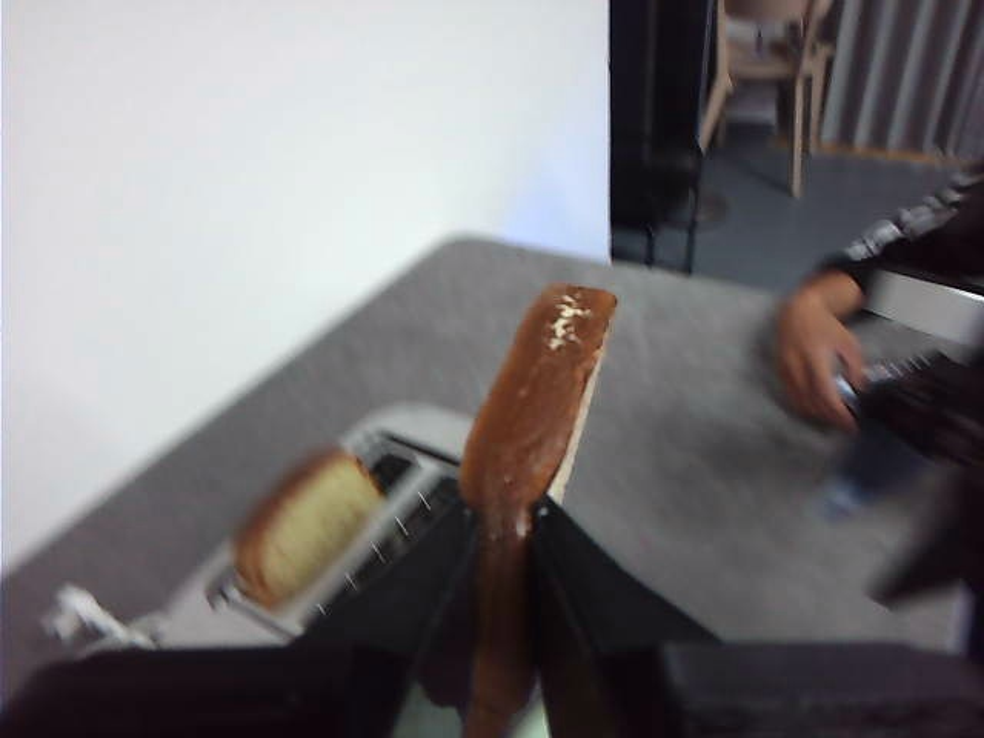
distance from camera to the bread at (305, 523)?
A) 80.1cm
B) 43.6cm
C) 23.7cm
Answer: B
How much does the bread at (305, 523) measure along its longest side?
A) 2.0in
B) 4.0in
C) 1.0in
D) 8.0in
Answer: B
